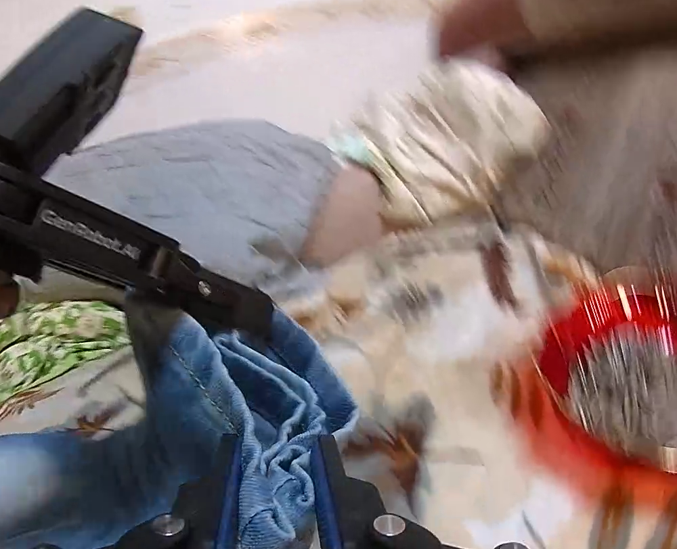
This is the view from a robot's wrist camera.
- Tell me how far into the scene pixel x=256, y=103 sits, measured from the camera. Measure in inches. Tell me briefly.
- Its depth is about 38.4 inches.
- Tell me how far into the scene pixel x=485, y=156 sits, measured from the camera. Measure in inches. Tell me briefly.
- Its depth is about 27.2 inches.
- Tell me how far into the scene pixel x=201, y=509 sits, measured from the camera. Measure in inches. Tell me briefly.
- Its depth is about 3.0 inches.
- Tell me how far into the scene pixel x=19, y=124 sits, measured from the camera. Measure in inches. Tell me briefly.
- Its depth is about 4.0 inches.
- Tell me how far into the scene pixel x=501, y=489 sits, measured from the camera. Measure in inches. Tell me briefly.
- Its depth is about 7.8 inches.
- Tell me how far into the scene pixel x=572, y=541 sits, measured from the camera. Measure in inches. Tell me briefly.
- Its depth is about 5.9 inches.
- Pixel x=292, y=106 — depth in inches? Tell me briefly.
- Its depth is about 39.2 inches.
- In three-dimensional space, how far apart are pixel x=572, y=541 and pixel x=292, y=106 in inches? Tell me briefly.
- ~40.7 inches
